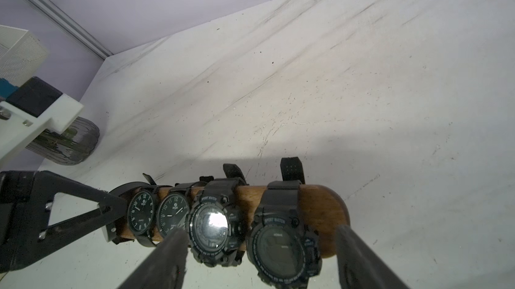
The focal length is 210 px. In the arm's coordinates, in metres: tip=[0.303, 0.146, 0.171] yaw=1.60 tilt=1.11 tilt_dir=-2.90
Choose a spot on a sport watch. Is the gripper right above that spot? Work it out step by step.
Sport watch: pixel (282, 245)
Where the gripper would land: (287, 246)
Offset right in the image ≈ -0.003 m
Offset up in the image ≈ 0.000 m
Image right, in the arm's axes = (cos(yaw), sin(yaw)) = (cos(1.60), sin(1.60)) = (-0.029, 1.000)
Image up, in the arm's axes = (-sin(yaw), cos(yaw)) = (-1.000, -0.029)
Move = offset right × image right + offset up × image up = -0.003 × (-0.029, 1.000) + 0.000 × (-1.000, -0.029) = (0.000, -0.003) m
New position = tip + move = (0.303, 0.146) + (0.000, -0.003) = (0.303, 0.143) m
Length of the move = √(0.000² + (-0.003)²) = 0.003 m
Lined up (within 0.02 m)? 0.003 < 0.02, so yes
